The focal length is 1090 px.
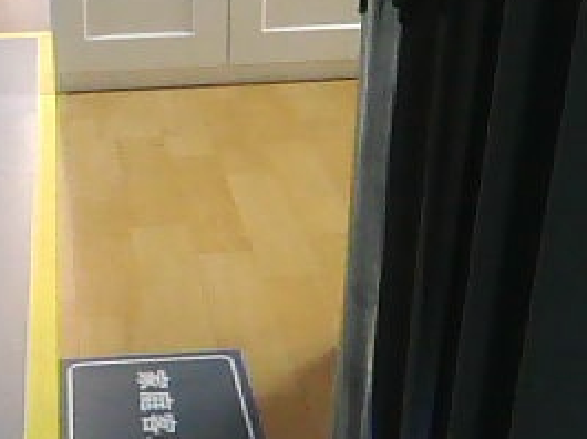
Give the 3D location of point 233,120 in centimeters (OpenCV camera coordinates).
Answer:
(-15.1, -24.7, 278.1)

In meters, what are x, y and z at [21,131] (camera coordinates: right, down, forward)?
(-0.675, -0.219, 2.682)

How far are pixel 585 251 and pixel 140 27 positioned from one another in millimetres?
2738

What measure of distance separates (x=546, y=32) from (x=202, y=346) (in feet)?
5.125

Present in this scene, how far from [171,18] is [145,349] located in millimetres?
1360

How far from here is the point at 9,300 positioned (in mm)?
1937

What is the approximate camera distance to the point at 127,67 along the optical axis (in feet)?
9.806

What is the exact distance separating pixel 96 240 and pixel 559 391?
6.293ft

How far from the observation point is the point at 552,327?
1.052 feet

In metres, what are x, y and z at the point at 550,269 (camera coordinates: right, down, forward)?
(0.070, 0.014, 0.316)

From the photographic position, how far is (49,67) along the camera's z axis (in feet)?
10.130

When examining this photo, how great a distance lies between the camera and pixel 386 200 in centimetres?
92.7

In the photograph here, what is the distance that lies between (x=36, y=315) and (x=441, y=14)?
121.3 cm

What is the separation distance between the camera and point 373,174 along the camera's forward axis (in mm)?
941

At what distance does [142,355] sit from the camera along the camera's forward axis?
5.924ft

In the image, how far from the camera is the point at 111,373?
1.750 metres

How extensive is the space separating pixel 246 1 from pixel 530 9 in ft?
8.904

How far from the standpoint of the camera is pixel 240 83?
3.024m
